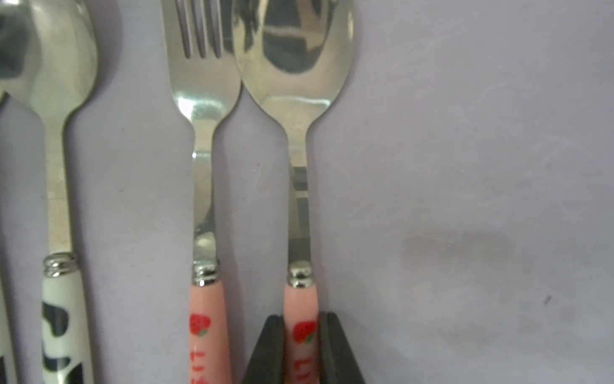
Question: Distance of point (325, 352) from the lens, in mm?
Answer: Roughly 80 mm

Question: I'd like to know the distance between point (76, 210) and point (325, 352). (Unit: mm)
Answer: Roughly 91 mm

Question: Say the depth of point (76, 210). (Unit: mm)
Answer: Roughly 95 mm

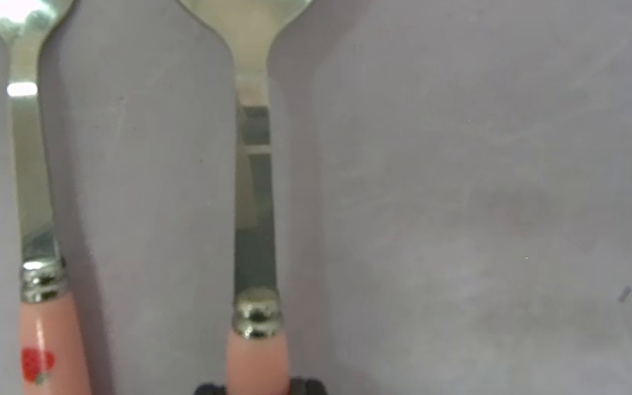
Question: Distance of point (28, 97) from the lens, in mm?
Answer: Roughly 93 mm

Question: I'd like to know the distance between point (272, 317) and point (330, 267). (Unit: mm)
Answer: Roughly 19 mm

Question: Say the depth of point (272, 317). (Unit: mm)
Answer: Roughly 93 mm

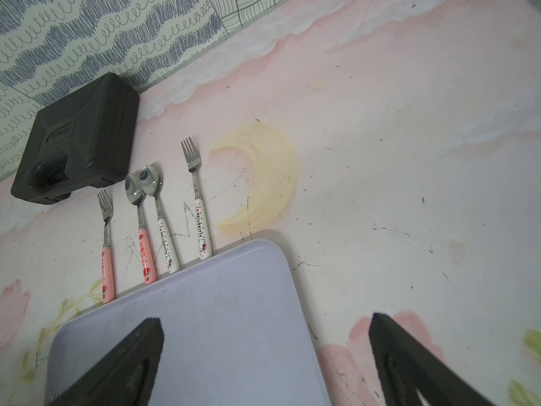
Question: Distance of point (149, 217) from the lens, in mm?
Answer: Roughly 351 mm

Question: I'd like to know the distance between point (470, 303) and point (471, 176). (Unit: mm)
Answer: Roughly 107 mm

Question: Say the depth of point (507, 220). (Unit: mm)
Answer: Roughly 200 mm

